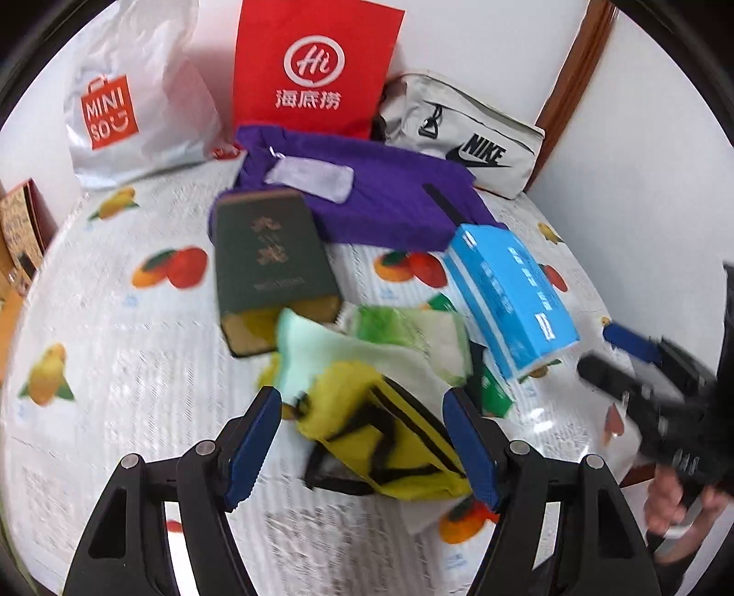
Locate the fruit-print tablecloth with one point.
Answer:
(115, 321)

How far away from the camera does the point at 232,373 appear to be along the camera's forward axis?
19.0 cm

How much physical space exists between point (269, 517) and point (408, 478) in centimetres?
9.3

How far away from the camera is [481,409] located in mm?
206

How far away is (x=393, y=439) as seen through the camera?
13.3 cm

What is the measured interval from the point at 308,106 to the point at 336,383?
1.337 ft

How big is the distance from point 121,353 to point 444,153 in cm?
52.5

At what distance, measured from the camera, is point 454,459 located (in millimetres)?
128

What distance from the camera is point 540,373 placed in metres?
0.258

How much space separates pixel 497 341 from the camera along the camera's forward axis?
24.7 cm

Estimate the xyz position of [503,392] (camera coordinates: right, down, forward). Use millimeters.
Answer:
(130, 68, 229)

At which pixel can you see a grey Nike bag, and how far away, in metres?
[464,138], 0.387 metres

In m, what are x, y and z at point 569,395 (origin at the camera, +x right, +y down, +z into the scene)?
(0.238, 0.089, 0.251)

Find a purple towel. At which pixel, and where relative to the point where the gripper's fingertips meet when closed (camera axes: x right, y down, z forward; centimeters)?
[367,202], offset (0.7, -17.9, 20.1)

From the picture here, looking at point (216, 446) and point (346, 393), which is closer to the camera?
point (216, 446)

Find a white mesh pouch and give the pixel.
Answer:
[312, 177]

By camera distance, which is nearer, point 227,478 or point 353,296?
point 227,478

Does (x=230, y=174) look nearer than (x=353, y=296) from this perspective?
No

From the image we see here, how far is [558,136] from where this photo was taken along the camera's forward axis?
1.636 feet

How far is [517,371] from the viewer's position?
0.738ft

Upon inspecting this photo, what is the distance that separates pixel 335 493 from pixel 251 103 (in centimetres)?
47.8

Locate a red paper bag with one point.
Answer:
(312, 69)

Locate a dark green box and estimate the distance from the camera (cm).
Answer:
(271,271), 17.0 cm
